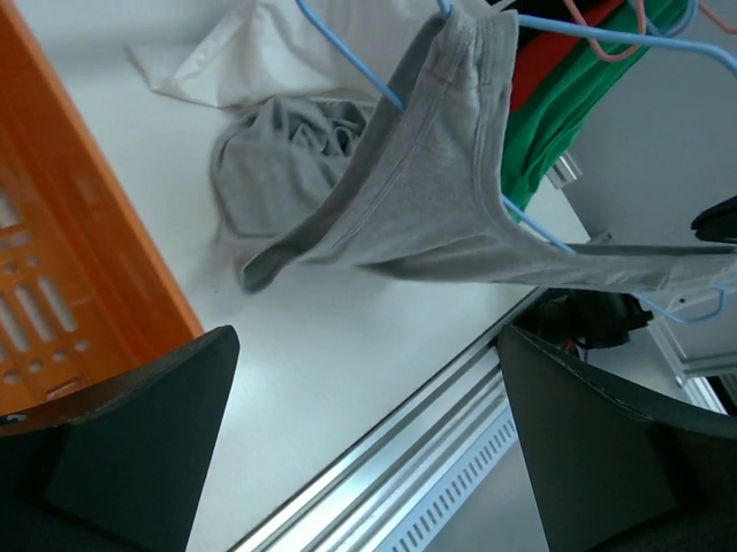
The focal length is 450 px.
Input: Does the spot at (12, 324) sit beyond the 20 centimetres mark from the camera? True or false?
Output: True.
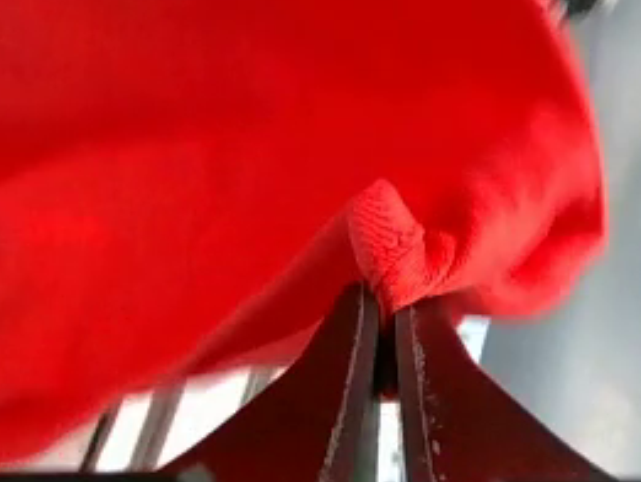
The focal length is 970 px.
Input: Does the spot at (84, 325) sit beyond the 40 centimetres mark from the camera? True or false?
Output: False.
